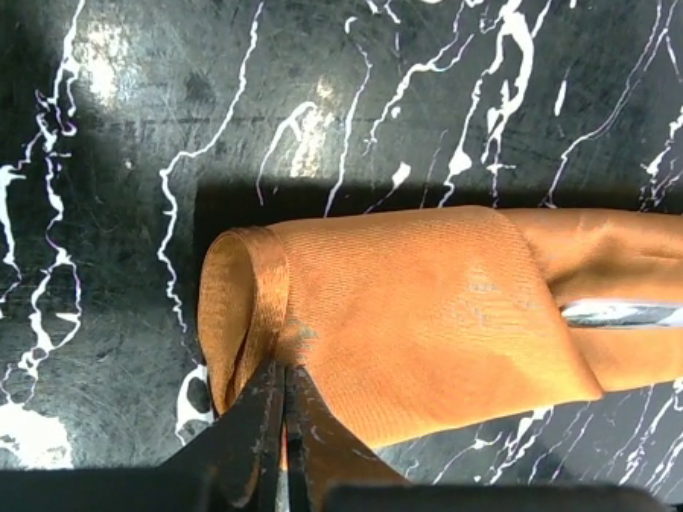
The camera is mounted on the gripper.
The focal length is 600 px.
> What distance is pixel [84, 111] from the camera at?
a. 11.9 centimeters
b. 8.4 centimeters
a
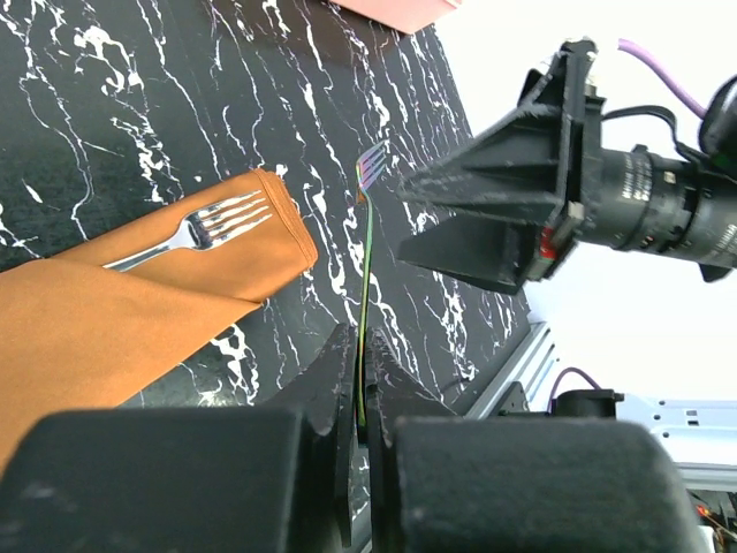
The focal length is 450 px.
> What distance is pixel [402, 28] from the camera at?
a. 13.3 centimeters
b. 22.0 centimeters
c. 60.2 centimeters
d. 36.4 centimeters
c
